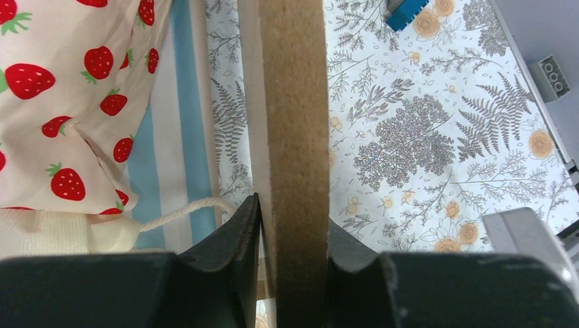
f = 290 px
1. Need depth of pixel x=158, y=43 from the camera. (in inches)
Close to 12.2 in.
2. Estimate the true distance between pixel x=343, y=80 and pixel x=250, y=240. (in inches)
I'd say 12.2 in.
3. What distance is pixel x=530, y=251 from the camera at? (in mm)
Depth: 131 mm.
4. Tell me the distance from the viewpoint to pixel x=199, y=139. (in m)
About 0.322 m.
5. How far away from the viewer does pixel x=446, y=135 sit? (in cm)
Approximately 38.4 cm.
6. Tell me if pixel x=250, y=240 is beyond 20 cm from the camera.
No.
